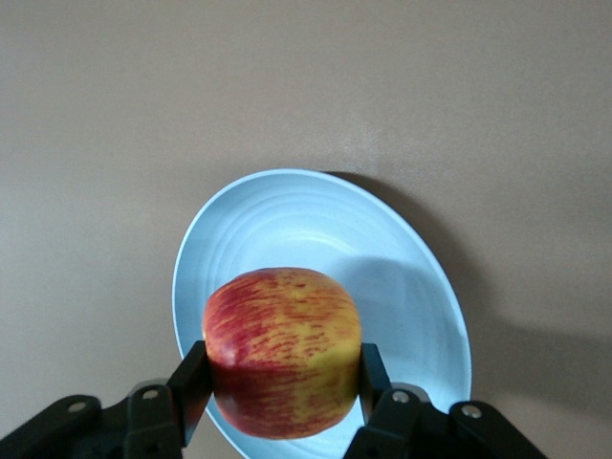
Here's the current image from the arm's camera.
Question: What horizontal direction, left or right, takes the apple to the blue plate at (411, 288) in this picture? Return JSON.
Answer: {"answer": "right"}

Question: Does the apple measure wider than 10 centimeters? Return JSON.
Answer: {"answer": false}

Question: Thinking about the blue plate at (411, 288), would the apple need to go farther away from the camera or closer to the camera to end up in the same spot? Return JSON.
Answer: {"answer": "farther"}

